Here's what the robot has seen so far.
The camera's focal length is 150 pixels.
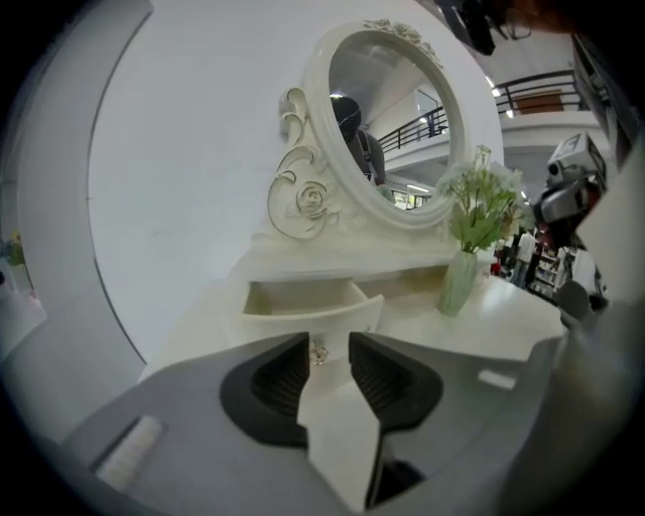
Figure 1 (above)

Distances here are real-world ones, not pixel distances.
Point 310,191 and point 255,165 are 11.8 centimeters apart.
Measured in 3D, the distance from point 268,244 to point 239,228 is 6.9 centimeters.
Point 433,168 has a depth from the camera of 293.7 centimeters.
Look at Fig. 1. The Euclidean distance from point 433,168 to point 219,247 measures 447.9 centimeters.
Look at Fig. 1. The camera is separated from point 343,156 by 25.3 centimeters.
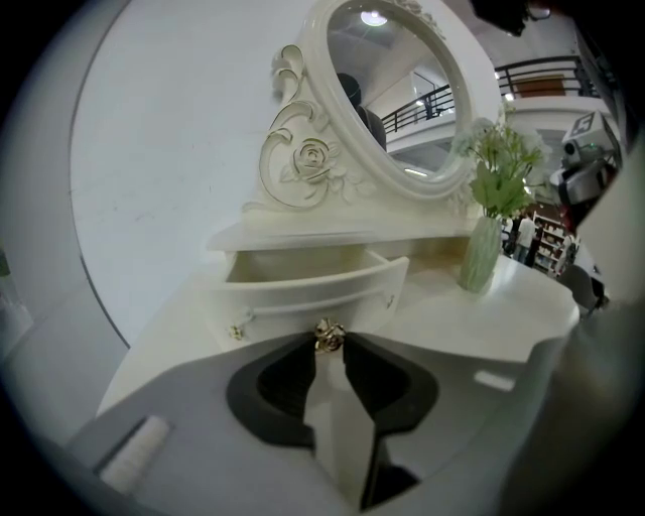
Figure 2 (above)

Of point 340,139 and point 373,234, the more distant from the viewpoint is point 340,139.
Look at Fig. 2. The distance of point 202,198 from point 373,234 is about 28.1 centimeters.
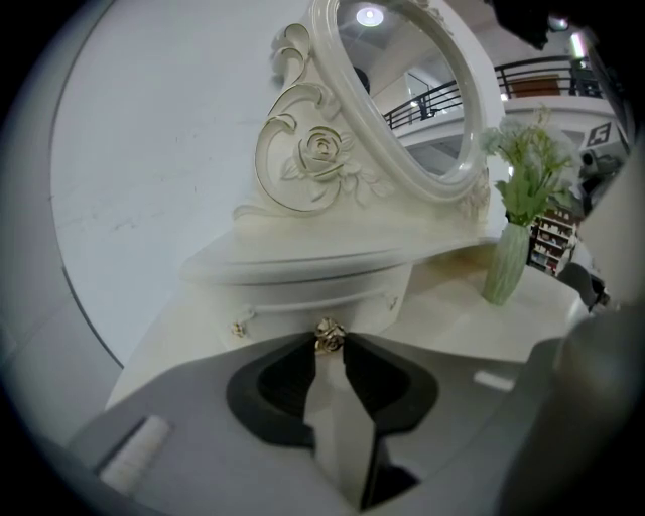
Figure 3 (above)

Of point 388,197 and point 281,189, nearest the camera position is point 281,189.
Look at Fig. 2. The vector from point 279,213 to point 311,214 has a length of 5.4 centimeters.
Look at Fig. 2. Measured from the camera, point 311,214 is 25.4 centimeters away.
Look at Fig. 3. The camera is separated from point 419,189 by 22.7 centimeters.
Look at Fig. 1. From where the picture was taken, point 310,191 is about 26.5 centimeters away.
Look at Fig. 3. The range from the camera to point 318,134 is 16.0 centimeters.
